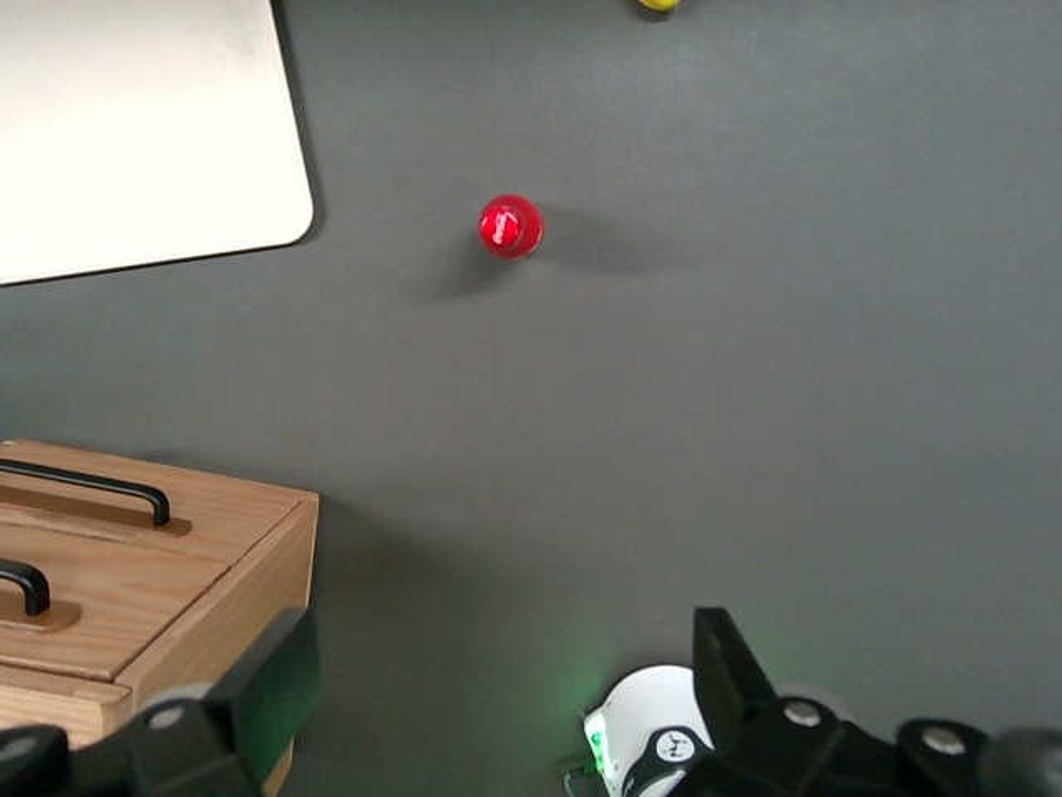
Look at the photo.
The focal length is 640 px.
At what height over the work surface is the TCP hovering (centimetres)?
About 51.7 centimeters.
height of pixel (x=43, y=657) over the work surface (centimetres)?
About 30.8 centimeters.
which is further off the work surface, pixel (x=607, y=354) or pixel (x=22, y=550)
Pixel (x=22, y=550).
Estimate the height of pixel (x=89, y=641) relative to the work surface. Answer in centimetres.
About 28.8 centimeters.
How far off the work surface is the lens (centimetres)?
About 65.4 centimeters.
